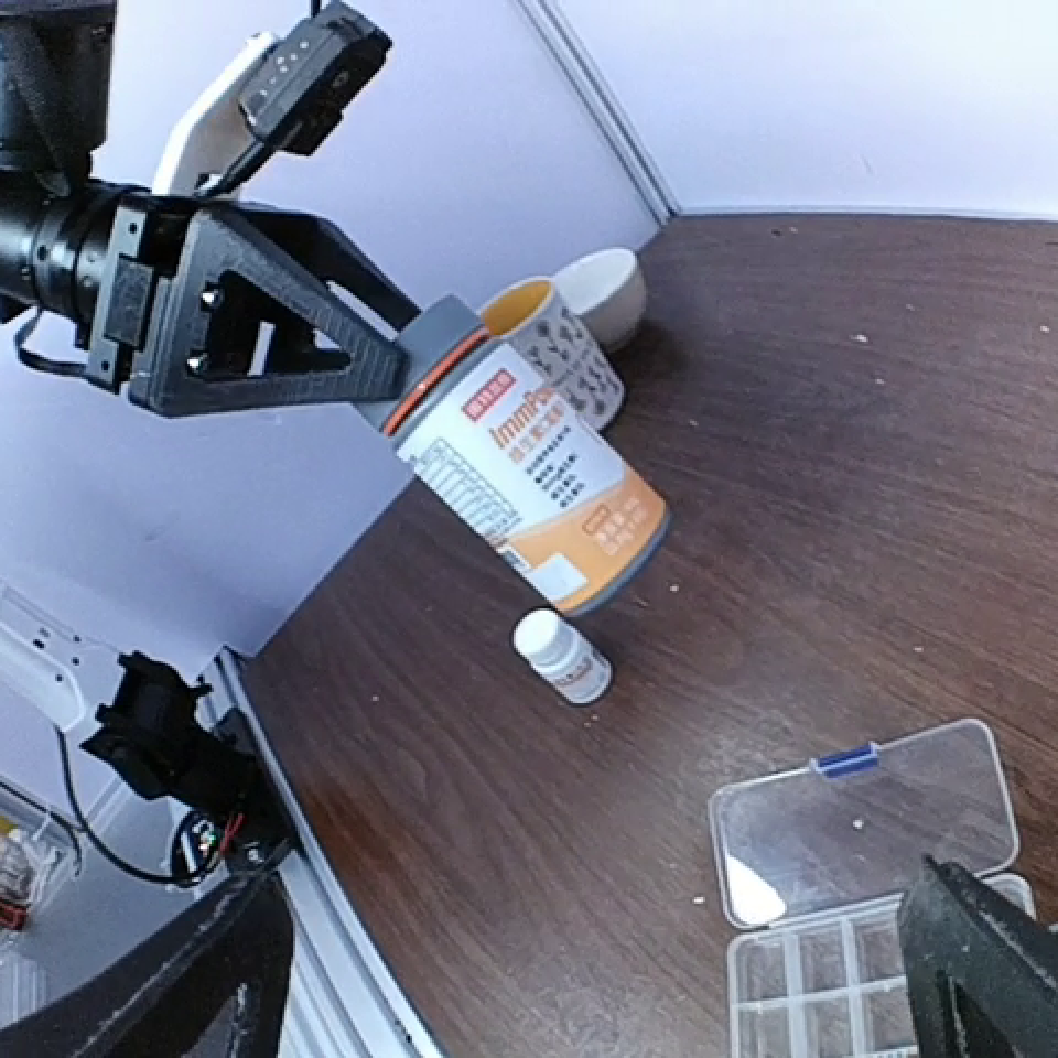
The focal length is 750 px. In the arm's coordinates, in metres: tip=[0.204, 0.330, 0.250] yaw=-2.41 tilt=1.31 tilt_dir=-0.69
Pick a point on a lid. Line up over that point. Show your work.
Lid: pixel (834, 832)
Spot straight below the gripper: (895, 1053)
Error right in the picture ≈ -0.007 m
Error up in the picture ≈ 0.104 m
Picture right, in the arm's axes = (cos(yaw), sin(yaw)) = (cos(-2.41), sin(-2.41)) = (-0.744, -0.668)
Picture up, in the arm's axes = (-sin(yaw), cos(yaw)) = (0.668, -0.744)
Move = error right × picture right + error up × picture up = -0.007 × (-0.744, -0.668) + 0.104 × (0.668, -0.744) = (0.075, -0.073) m
Target = tip + move = (0.204, 0.330) + (0.075, -0.073) = (0.279, 0.257) m
Length of the move = √(0.075² + (-0.073)²) = 0.105 m
Lined up already (within 0.02 m)? 0.105 ≥ 0.02, so no
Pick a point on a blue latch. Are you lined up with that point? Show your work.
Blue latch: pixel (834, 765)
Spot straight below the gripper: (895, 1053)
Error right in the picture ≈ 0.002 m
Error up in the picture ≈ 0.125 m
Picture right, in the arm's axes = (cos(yaw), sin(yaw)) = (cos(-2.41), sin(-2.41)) = (-0.744, -0.668)
Picture up, in the arm's axes = (-sin(yaw), cos(yaw)) = (0.668, -0.744)
Move = error right × picture right + error up × picture up = 0.002 × (-0.744, -0.668) + 0.125 × (0.668, -0.744) = (0.082, -0.094) m
Target = tip + move = (0.204, 0.330) + (0.082, -0.094) = (0.286, 0.236) m
Length of the move = √(0.082² + (-0.094)²) = 0.125 m
Lined up (within 0.02 m)? 0.125 ≥ 0.02, so no
